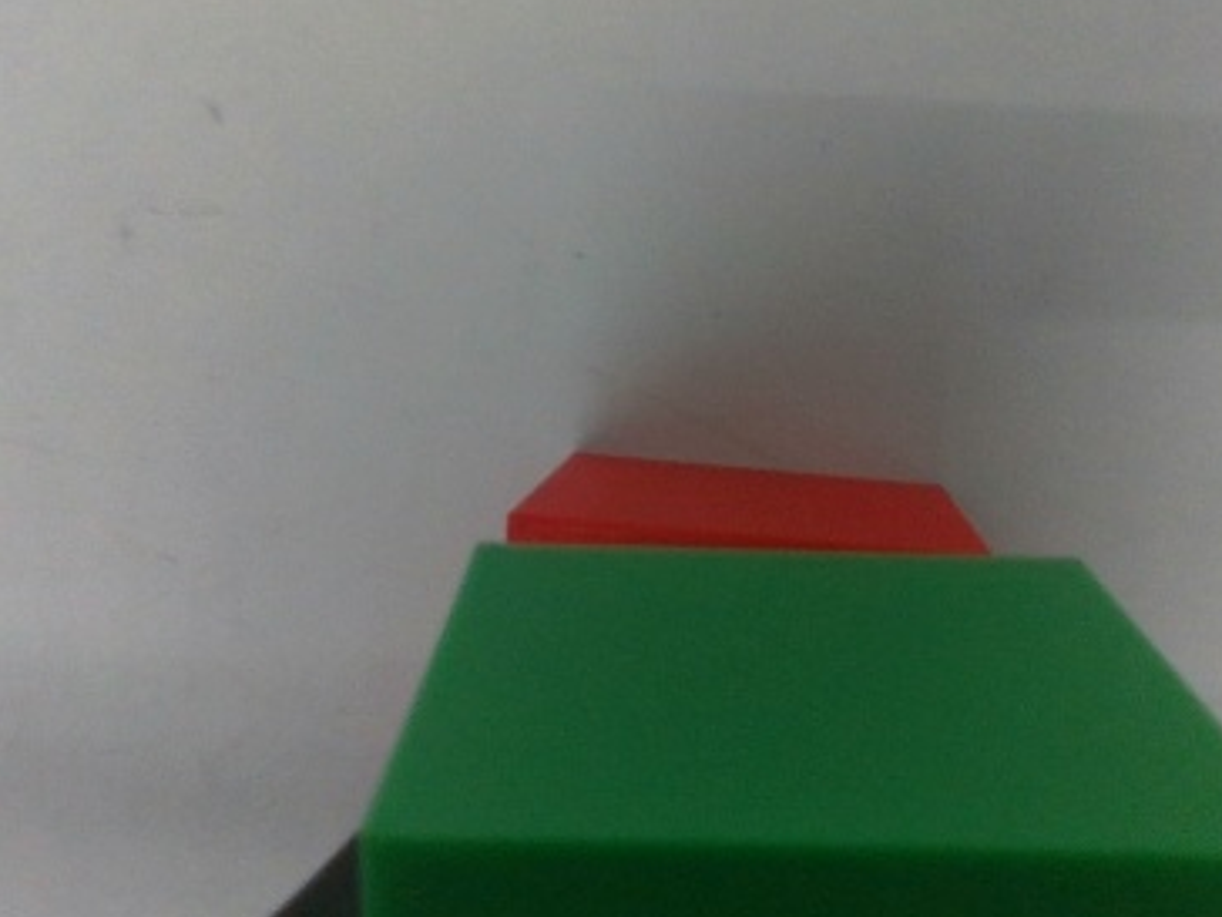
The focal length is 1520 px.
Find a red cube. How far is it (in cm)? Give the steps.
Position in the image: (746, 508)
Edge pixels: (526, 497), (959, 508)
Size in pixels = √((959 − 526)² + (508 − 497)²) = 433 px
True size ≈ 5.6 cm
Depth = focal length × true size / size in pixels = 1520 × 5.6 / 433 = 19.7 cm
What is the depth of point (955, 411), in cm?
20.1
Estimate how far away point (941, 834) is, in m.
0.10
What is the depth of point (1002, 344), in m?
0.20
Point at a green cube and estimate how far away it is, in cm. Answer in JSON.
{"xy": [834, 827], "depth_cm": 9.7}
